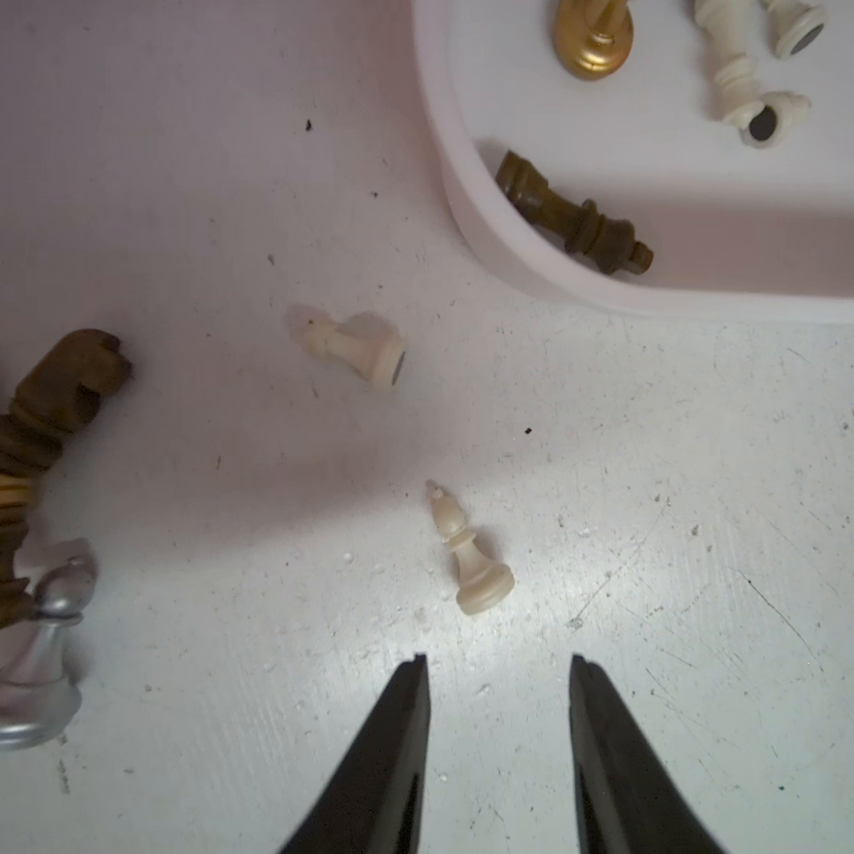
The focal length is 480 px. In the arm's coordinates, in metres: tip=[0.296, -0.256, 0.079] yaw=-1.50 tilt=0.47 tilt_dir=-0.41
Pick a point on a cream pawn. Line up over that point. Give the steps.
Cream pawn: pixel (351, 346)
Going straight down, the gripper lands at: (450, 571)
Gap right in the image ≈ -0.029 m
Gap up in the image ≈ 0.068 m
Image right, in the arm's axes = (cos(yaw), sin(yaw)) = (cos(-1.50), sin(-1.50)) = (0.071, -0.997)
Image up, in the arm's axes = (-sin(yaw), cos(yaw)) = (0.997, 0.071)
Move = gap right × image right + gap up × image up = -0.029 × (0.071, -0.997) + 0.068 × (0.997, 0.071) = (0.066, 0.034) m
New position = tip + move = (0.296, -0.256) + (0.066, 0.034) = (0.362, -0.222) m
Distance to move = √(0.066² + 0.034²) = 0.074 m
Lined up before the move (within 0.02 m)? 0.074 ≥ 0.02, so no
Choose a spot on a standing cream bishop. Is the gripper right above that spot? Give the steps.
Standing cream bishop: pixel (472, 549)
Going straight down, the gripper lands at: (450, 571)
Gap right in the image ≈ 0.008 m
Gap up in the image ≈ 0.007 m
Image right, in the arm's axes = (cos(yaw), sin(yaw)) = (cos(-1.50), sin(-1.50)) = (0.071, -0.997)
Image up, in the arm's axes = (-sin(yaw), cos(yaw)) = (0.997, 0.071)
Move = gap right × image right + gap up × image up = 0.008 × (0.071, -0.997) + 0.007 × (0.997, 0.071) = (0.008, -0.007) m
New position = tip + move = (0.296, -0.256) + (0.008, -0.007) = (0.304, -0.263) m
Distance to move = √(0.008² + (-0.007)²) = 0.011 m
Lined up (within 0.02 m)? 0.011 < 0.02, so yes
